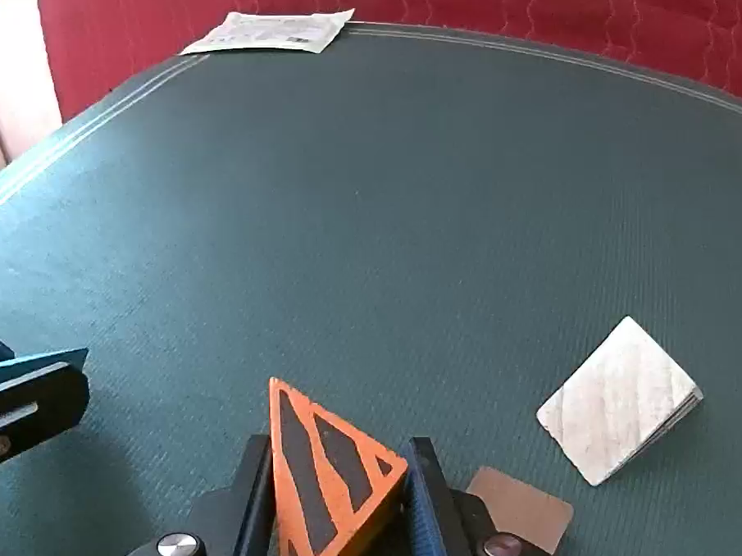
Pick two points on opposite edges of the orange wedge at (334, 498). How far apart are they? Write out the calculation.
True span ≈ 2.6 cm
Opposite edges: (276, 503), (398, 493)
Apparent span = √((398 − 276)² + (503 − 493)²) = 122 px
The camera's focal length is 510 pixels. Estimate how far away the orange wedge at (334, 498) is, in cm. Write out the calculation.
Distance from the camera = focal length × true span / apparent span = 510 × 2.6 / 122 = 10.9 cm
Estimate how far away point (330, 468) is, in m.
0.104
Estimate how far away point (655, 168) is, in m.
0.230
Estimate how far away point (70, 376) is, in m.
0.125
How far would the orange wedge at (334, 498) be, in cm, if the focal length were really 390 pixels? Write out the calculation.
Distance from the camera = focal length × true span / apparent span = 390 × 2.6 / 122 = 8.3 cm
